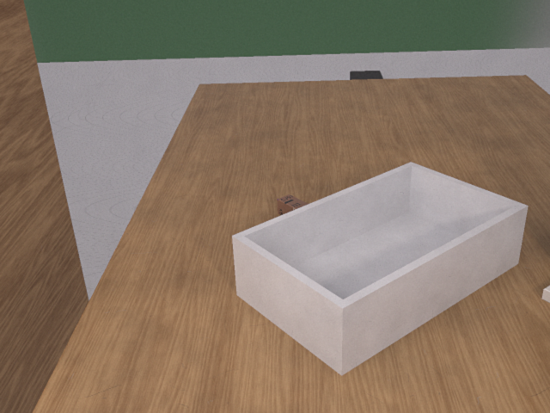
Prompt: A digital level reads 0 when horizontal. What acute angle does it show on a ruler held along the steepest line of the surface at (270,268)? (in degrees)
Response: 90 degrees

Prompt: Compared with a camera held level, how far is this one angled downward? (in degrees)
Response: 27 degrees

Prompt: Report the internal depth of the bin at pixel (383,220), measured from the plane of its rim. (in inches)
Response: 2.2 inches

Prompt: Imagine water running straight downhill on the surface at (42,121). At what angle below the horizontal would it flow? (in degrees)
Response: 90 degrees

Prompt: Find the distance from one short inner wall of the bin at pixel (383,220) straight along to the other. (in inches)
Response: 8.6 inches

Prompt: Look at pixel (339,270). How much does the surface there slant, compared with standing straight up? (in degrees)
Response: 90 degrees

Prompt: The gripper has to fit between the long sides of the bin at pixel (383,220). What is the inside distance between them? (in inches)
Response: 4.9 inches

